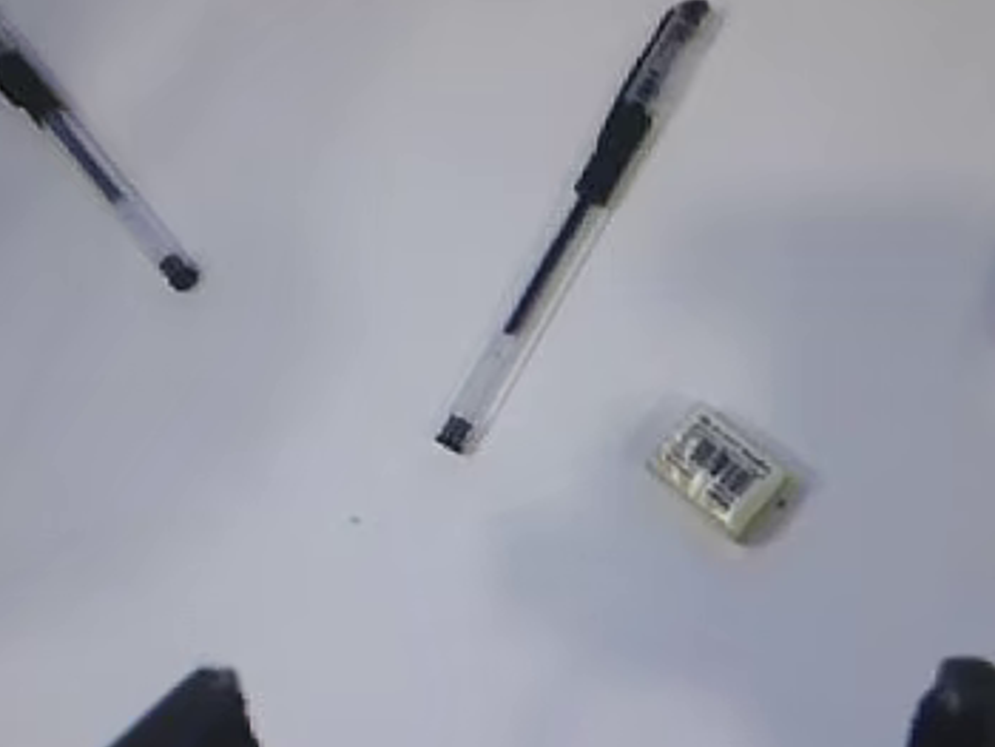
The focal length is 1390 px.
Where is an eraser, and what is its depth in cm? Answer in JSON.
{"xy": [723, 470], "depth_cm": 35.9}
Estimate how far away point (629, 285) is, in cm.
39.5
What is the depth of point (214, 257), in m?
0.435
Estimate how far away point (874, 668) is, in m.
0.345
